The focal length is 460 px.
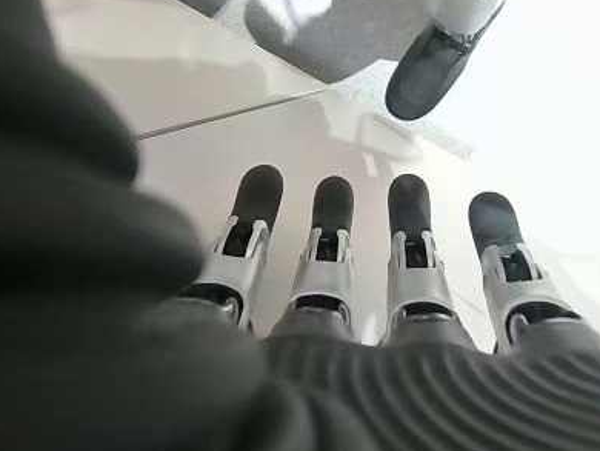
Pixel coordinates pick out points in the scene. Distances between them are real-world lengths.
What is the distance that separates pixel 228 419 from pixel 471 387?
0.112ft

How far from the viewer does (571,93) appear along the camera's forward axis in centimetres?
51.0

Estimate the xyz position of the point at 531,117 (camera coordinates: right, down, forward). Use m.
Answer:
(0.280, -0.131, 0.528)

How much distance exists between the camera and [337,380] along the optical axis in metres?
0.07

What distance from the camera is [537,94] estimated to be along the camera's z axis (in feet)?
1.70

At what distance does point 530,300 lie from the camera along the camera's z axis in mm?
87

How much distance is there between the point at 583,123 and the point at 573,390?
56.1 cm

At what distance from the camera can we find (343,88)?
1.827 feet

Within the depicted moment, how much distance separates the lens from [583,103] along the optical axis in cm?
51.0

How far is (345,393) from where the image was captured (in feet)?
0.21

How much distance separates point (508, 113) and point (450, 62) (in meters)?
0.10

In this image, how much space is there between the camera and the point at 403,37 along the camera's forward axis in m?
0.53

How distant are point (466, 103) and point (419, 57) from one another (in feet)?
0.27

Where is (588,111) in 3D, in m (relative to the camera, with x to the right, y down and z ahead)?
(0.341, -0.135, 0.512)

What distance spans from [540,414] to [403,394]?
1.9 centimetres

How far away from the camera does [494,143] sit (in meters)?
0.55

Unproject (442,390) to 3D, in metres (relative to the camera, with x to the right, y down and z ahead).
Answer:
(0.020, 0.023, 0.064)
